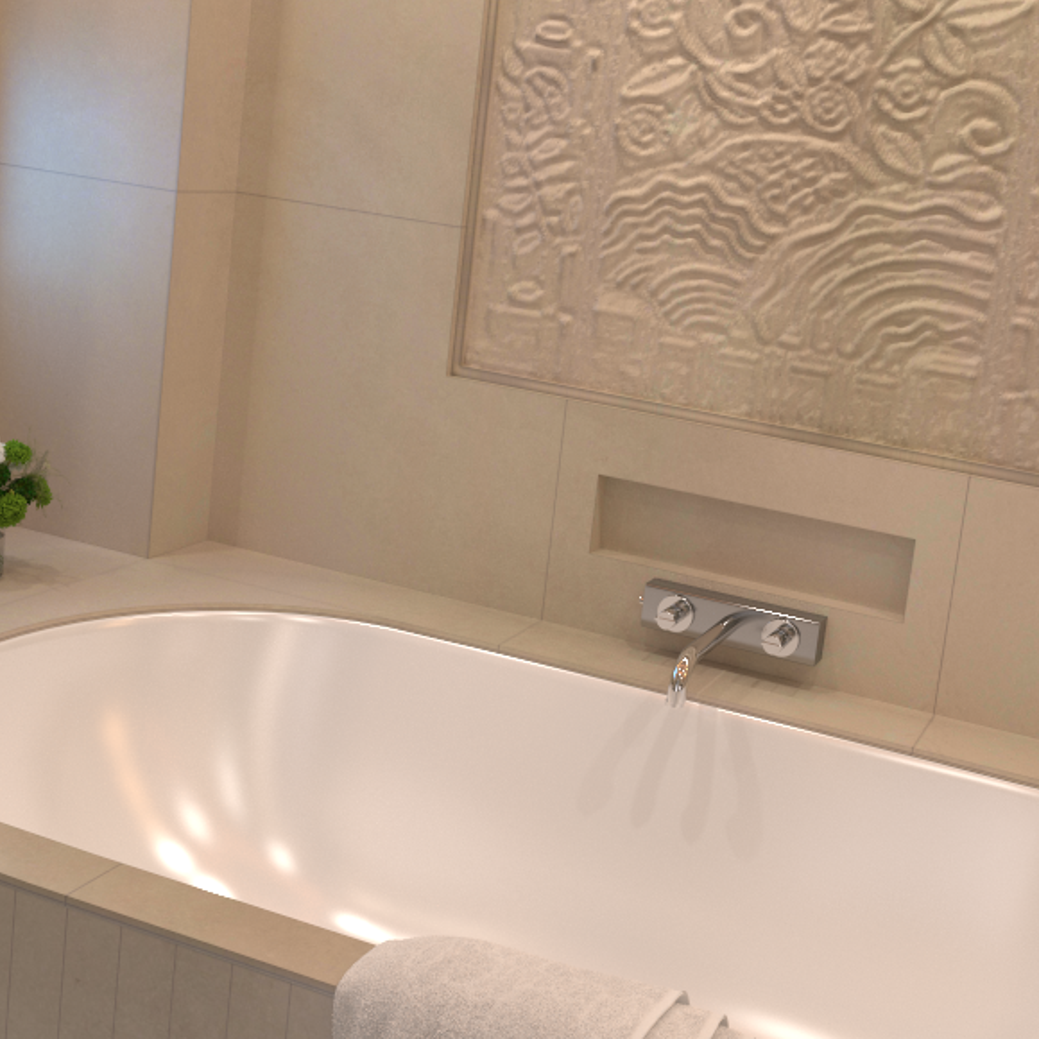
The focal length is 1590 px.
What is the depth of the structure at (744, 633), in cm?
230.6
